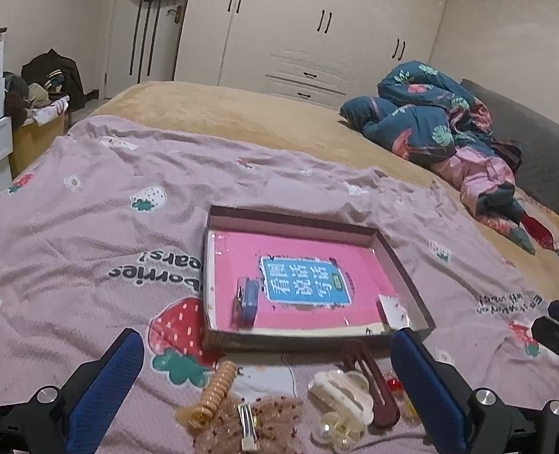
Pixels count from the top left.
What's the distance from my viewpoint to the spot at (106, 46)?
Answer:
239.8 centimetres
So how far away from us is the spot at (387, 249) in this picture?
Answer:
50.2 centimetres
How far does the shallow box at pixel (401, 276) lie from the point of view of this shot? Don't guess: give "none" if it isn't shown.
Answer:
45.3 centimetres
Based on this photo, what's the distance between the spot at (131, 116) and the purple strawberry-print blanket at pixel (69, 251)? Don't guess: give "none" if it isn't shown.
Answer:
68.0 centimetres
